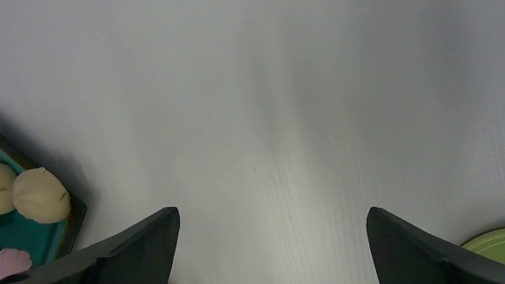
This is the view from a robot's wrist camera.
Tell me the sideways offset of the dark square teal-lined tray at (x=48, y=242) relative to the end effector. Measure in millimetres.
left by 263
How far is the beige ball at (x=41, y=197) from the end effector fingertips in millimetres?
296
Estimate how much forward motion is left before the fingertips come level with the dark square teal-lined tray at (x=48, y=242). Measure in millimetres.
109
